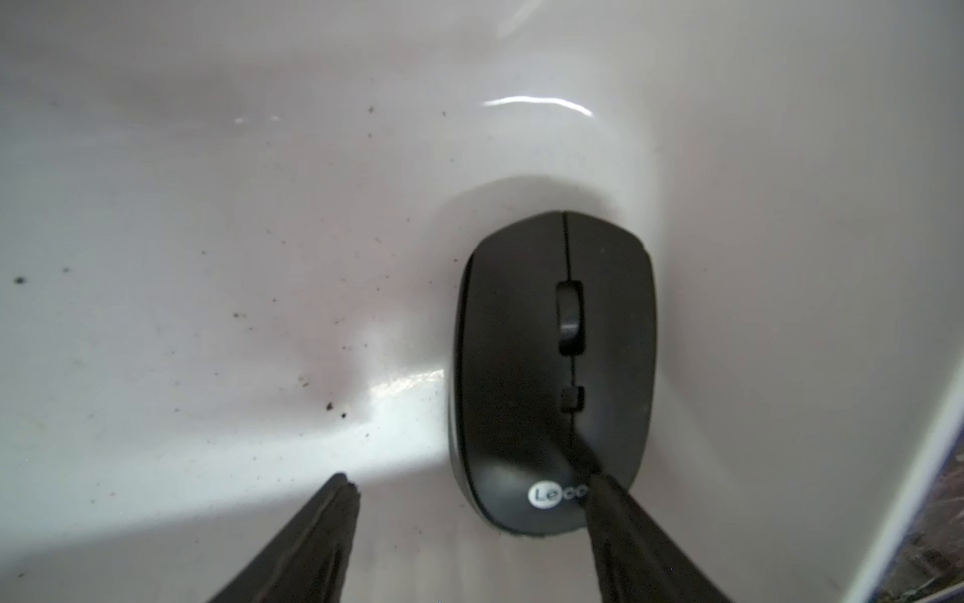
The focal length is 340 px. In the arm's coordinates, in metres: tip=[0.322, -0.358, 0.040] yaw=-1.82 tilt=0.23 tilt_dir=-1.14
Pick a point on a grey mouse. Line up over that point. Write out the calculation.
Grey mouse: pixel (540, 436)
Where the gripper would land: (471, 492)
Gap right in the image ≈ 0.016 m
Gap up in the image ≈ 0.021 m
Image right, in the arm's axes = (cos(yaw), sin(yaw)) = (cos(-1.82), sin(-1.82)) = (-0.247, -0.969)
Image up, in the arm's axes = (-sin(yaw), cos(yaw)) = (0.969, -0.247)
Move = gap right * image right + gap up * image up = 0.016 * (-0.247, -0.969) + 0.021 * (0.969, -0.247) = (0.016, -0.021) m
Goal = tip + move = (0.322, -0.358) + (0.016, -0.021) = (0.338, -0.379) m
Length of the move = sqrt(0.016^2 + (-0.021)^2) = 0.026 m
Lined up to begin with (within 0.02 m)? 0.026 >= 0.02, so no
